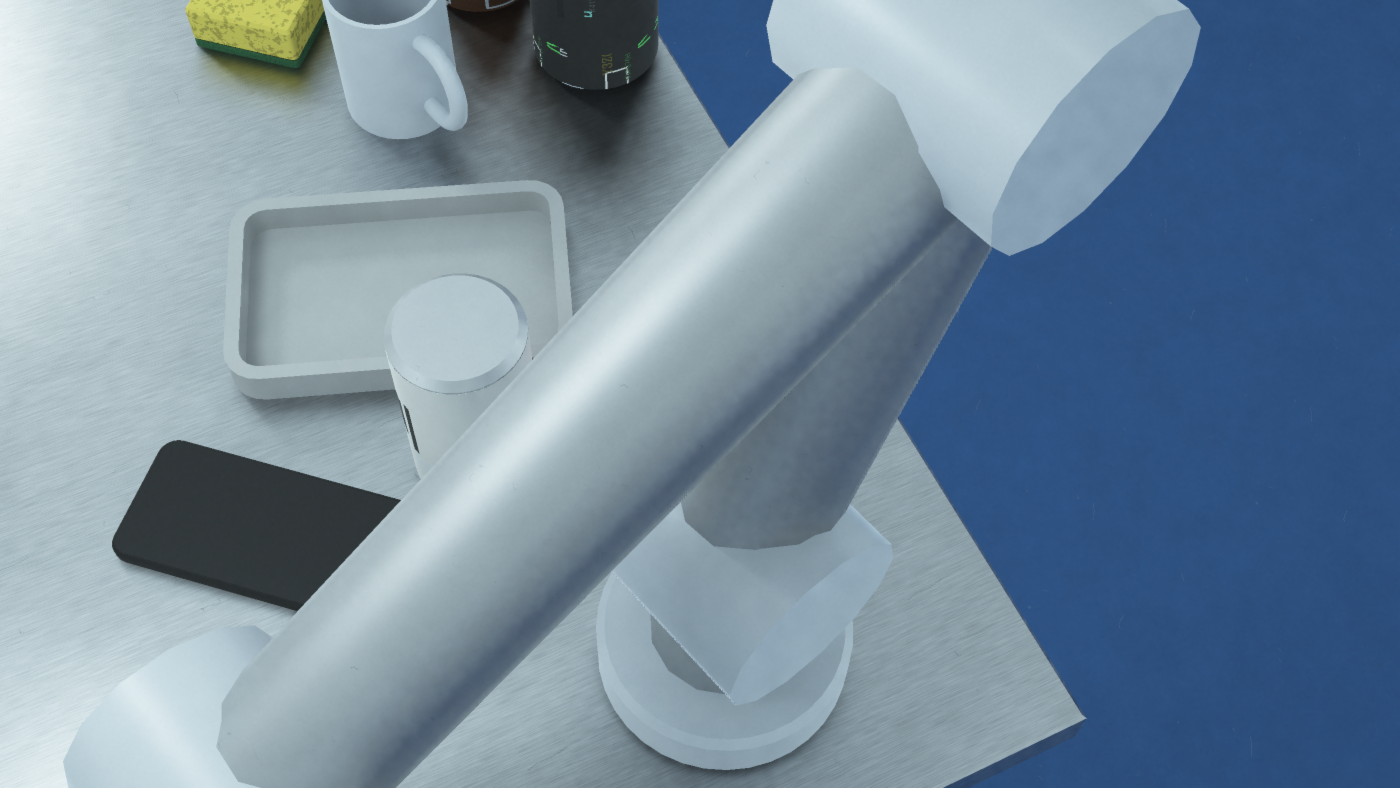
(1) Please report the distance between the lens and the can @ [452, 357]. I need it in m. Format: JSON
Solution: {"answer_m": 0.740}
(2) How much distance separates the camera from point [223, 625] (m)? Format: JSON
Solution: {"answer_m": 0.800}
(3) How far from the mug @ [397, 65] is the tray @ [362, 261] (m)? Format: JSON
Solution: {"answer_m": 0.111}
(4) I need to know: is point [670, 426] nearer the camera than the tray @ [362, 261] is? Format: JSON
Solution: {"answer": true}
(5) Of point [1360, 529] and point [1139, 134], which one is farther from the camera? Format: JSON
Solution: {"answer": "point [1360, 529]"}
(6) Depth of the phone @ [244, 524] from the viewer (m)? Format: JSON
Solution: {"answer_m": 0.820}
